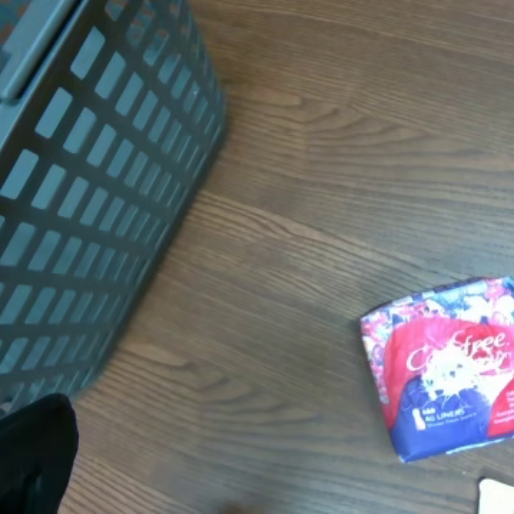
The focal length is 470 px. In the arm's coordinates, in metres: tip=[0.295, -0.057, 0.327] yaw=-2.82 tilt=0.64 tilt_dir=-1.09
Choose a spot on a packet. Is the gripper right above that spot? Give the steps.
Packet: at (467, 390)
Spot straight below the gripper: (351, 358)
Gap right in the image ≈ 0.088 m
Gap up in the image ≈ -0.020 m
Image right, in the arm's axes = (cos(yaw), sin(yaw)) = (cos(-2.82), sin(-2.82)) = (-0.949, -0.316)
Image up, in the arm's axes = (-sin(yaw), cos(yaw)) = (0.316, -0.949)
Move = gap right × image right + gap up × image up = 0.088 × (-0.949, -0.316) + (-0.020) × (0.316, -0.949) = (-0.090, -0.009) m
Target = tip + move = (0.295, -0.057) + (-0.090, -0.009) = (0.205, -0.066) m
Distance to move = √((-0.090)² + (-0.009)²) = 0.090 m
Lined up (within 0.02 m)? 0.090 ≥ 0.02, so no
